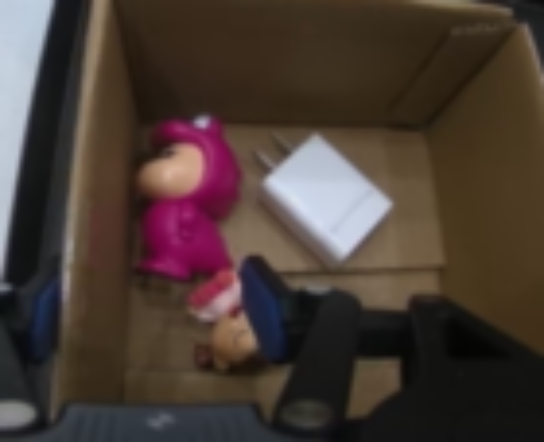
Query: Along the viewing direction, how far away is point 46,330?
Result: Roughly 9.7 centimeters from the viewpoint.
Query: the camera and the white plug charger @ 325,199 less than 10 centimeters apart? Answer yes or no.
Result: No.
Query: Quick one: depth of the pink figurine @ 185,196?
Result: About 17.9 centimeters from the camera.
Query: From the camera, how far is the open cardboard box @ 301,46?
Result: That's 16.5 centimeters.
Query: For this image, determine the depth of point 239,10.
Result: Close to 14.6 centimeters.
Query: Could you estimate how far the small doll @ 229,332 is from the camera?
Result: About 18.0 centimeters.
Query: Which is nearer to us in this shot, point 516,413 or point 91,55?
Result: It's point 516,413.
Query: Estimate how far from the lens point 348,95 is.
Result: That's 19.8 centimeters.
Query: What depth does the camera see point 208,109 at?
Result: Roughly 20.2 centimeters from the viewpoint.
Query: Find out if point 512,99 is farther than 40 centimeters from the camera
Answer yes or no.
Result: No.
